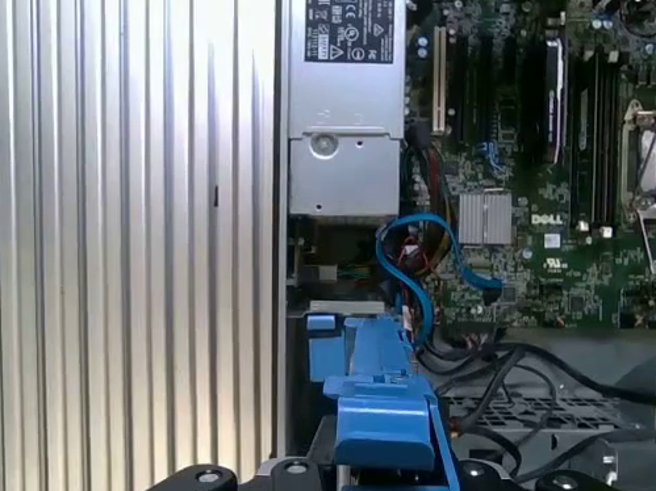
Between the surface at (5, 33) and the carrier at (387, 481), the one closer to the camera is the carrier at (387, 481).
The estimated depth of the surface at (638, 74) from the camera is 17 inches.
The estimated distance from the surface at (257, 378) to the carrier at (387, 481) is 14 inches.
